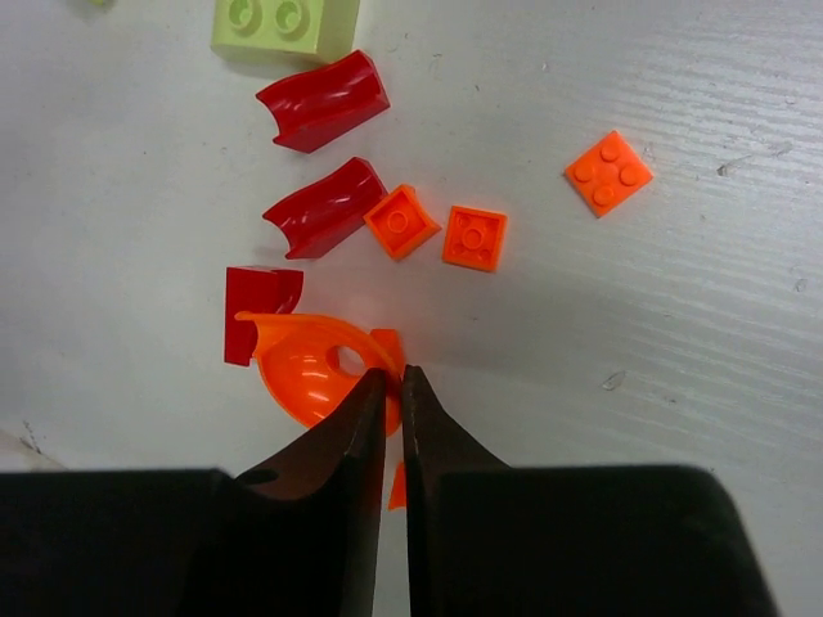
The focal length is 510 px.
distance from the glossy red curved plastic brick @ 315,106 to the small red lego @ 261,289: 57 mm.
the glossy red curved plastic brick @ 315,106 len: 32 mm.
